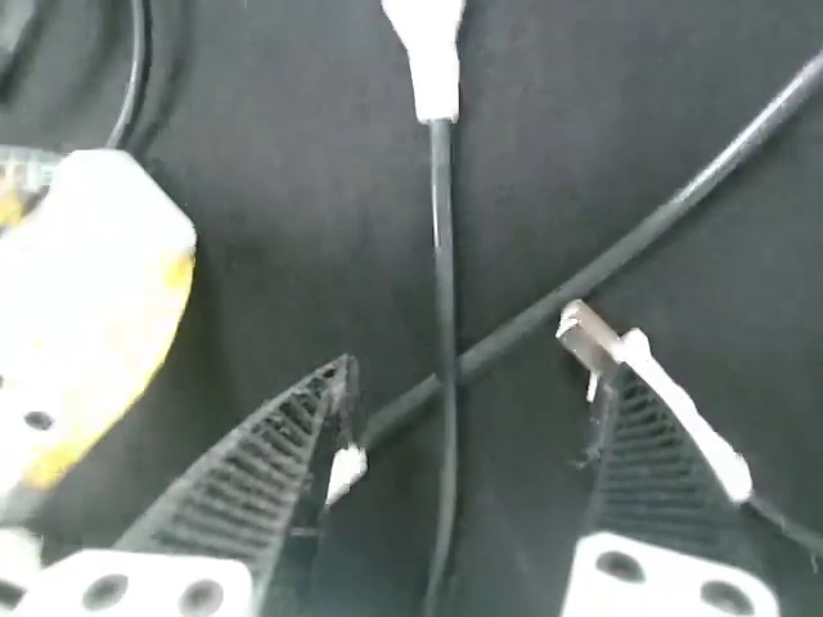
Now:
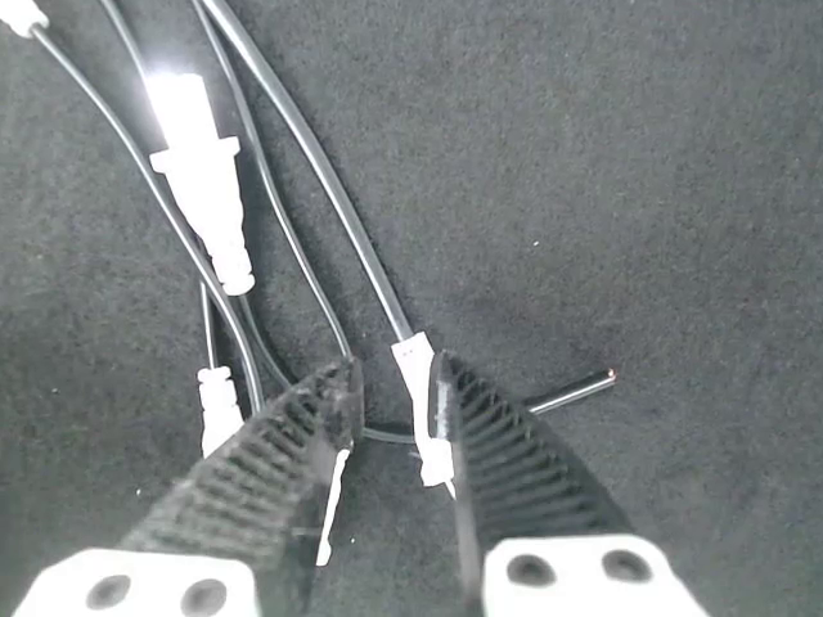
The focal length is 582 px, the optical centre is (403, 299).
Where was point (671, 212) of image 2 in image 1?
out of view
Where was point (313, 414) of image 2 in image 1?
on the gripper
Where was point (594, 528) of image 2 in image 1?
on the gripper
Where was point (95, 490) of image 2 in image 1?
[759, 539]
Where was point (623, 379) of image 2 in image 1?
out of view
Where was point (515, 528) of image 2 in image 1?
on the gripper
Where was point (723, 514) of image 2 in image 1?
out of view
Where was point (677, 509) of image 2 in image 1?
out of view
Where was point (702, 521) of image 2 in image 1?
out of view
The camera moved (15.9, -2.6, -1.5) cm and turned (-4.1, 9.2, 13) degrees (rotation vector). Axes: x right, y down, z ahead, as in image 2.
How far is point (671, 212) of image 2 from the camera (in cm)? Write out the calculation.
In image 1: out of view, so can't triangulate
Depth by eye ≈ 15.5 cm
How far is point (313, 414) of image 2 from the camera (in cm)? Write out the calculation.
In image 1: it moves with the camera, so can't triangulate
Depth by eye ≈ 10.9 cm
